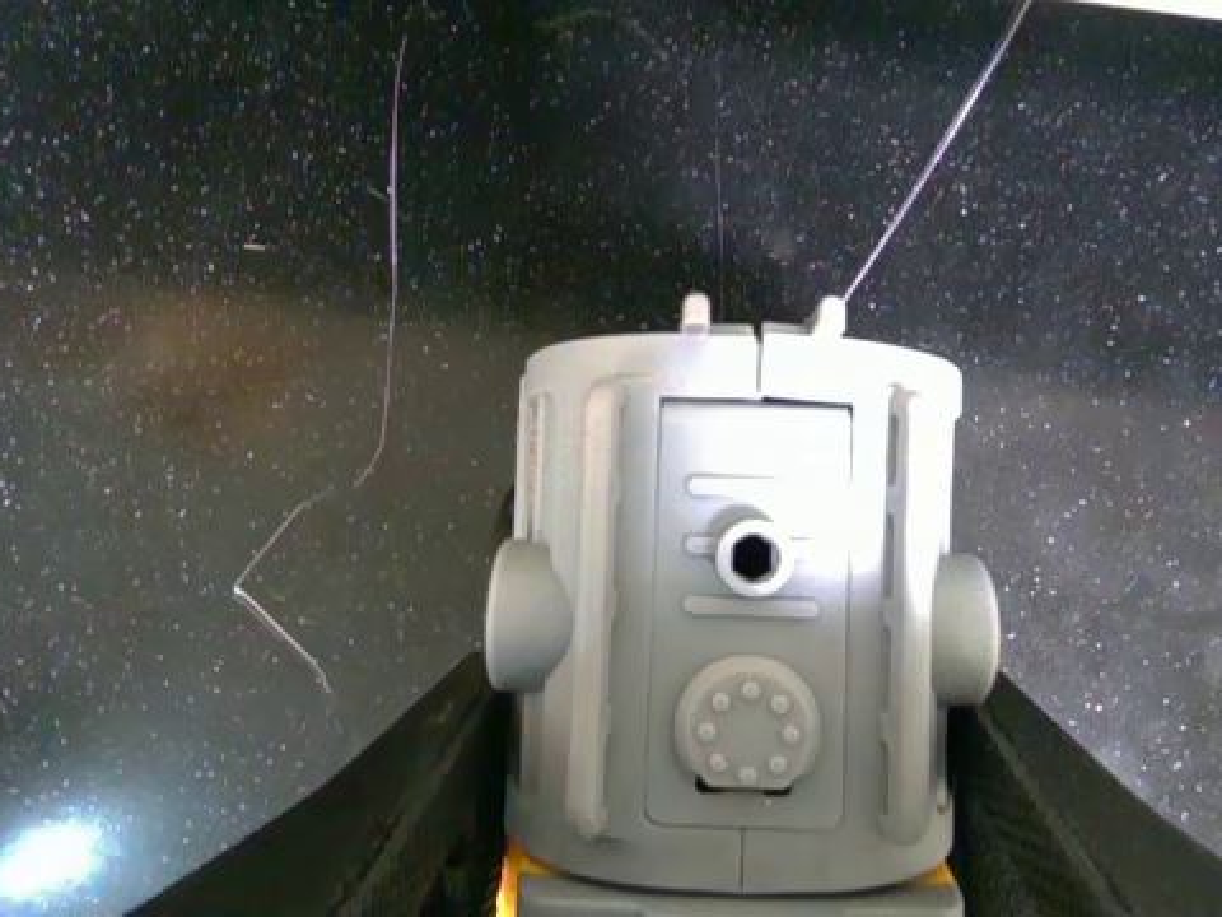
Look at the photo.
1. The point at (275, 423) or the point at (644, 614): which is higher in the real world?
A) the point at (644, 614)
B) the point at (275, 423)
A
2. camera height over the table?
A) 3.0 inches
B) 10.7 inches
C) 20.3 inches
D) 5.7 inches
D
